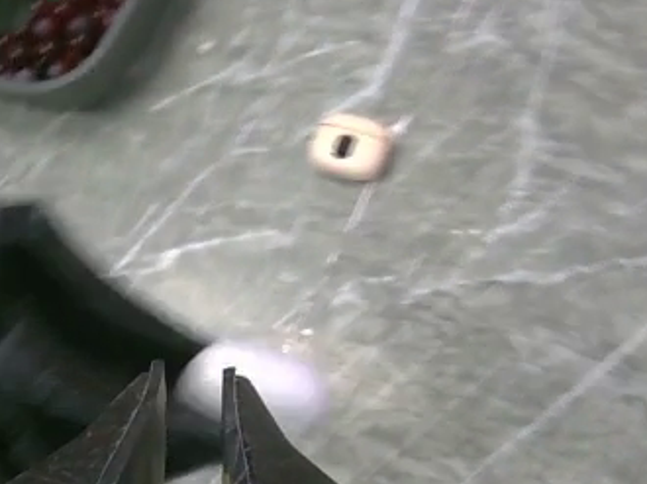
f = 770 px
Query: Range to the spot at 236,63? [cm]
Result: 62.1 cm
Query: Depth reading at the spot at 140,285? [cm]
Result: 56.5 cm
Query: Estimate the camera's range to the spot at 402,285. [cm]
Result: 53.1 cm
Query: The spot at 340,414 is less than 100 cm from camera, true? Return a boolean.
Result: True
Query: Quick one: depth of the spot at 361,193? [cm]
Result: 56.1 cm
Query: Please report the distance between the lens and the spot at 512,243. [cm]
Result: 52.9 cm
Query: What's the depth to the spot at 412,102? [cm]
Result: 58.1 cm
